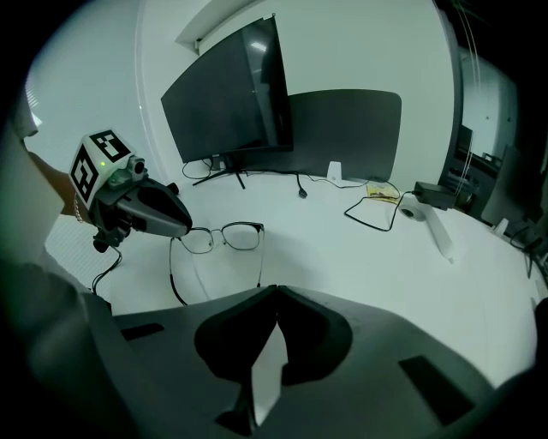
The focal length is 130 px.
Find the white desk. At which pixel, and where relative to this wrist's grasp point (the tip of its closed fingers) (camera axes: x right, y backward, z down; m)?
(359,257), offset (0.121, -0.052, -0.002)

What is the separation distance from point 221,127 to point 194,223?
0.321m

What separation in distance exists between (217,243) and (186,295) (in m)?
0.099

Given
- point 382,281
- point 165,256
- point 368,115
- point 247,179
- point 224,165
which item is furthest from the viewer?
point 224,165

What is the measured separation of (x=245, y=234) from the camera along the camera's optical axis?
227mm

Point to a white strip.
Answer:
(439, 231)

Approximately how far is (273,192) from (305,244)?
0.203 m

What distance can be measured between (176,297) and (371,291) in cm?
24.7

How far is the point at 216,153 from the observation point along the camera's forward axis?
1.440 feet

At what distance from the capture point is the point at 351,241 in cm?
18.3

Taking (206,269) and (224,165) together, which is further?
(224,165)

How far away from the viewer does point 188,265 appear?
7.13 inches

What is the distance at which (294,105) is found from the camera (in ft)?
0.972

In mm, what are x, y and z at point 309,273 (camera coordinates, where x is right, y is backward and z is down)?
(41, -152, 66)

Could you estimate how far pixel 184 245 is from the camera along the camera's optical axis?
0.220 m

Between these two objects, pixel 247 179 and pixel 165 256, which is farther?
pixel 247 179

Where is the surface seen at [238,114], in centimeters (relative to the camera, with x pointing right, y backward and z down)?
(-10.9, -30.3, -30.4)

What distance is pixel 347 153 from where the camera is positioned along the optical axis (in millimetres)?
312

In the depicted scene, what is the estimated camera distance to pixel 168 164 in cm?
67.8
